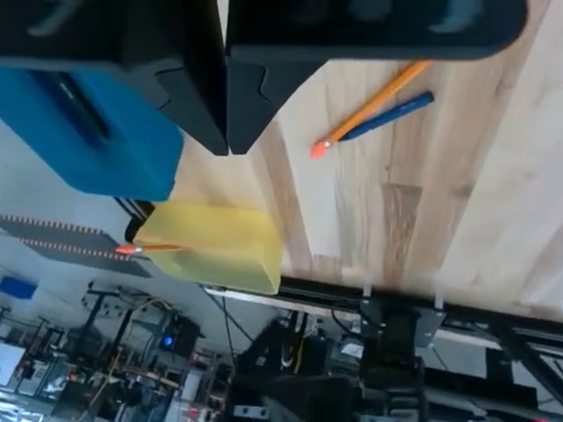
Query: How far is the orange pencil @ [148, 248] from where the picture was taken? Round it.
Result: 51 cm
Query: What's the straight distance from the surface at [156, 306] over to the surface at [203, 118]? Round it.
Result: 495 cm
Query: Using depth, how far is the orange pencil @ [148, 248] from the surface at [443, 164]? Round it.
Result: 38 cm
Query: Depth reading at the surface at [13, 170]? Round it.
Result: 253 cm
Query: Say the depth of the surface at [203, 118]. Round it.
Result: 8 cm
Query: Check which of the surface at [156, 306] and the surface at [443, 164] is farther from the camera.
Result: The surface at [156, 306]
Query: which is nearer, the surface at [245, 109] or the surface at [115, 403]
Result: The surface at [245, 109]
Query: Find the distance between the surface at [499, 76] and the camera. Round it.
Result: 25 cm
